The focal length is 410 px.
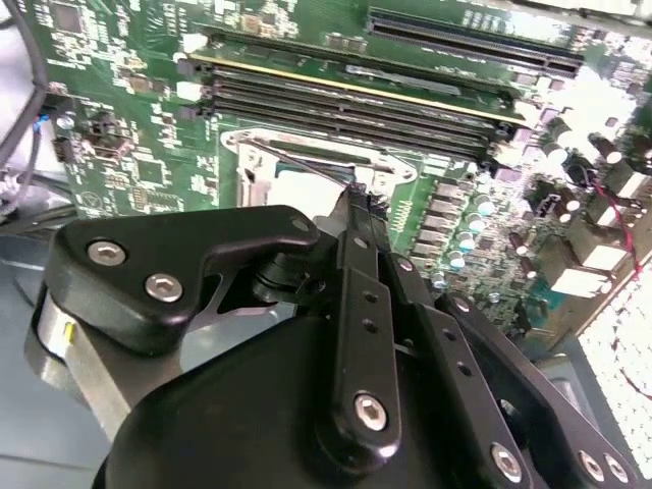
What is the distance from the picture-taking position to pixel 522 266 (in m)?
0.24

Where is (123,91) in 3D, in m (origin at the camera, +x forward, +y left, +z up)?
(0.197, 0.099, 0.075)

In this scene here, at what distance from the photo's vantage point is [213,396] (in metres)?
0.06

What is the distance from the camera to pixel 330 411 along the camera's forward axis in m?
0.06

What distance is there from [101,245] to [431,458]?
69mm

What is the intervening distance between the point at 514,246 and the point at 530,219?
0.055 feet

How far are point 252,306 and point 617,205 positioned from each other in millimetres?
190

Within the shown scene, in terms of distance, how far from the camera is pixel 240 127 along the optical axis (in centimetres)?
20.4

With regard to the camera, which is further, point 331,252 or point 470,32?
point 470,32

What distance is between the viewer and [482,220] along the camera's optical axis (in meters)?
0.22

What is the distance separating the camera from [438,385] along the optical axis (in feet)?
0.26

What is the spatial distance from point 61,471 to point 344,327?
0.19m

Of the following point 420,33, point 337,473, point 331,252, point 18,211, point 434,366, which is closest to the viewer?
point 337,473

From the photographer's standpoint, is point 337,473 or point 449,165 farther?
point 449,165

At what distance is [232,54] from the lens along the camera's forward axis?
15.7 cm

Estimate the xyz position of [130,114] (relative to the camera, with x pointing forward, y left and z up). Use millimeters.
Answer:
(205, 99, 65)

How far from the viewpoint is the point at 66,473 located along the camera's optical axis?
18.4cm
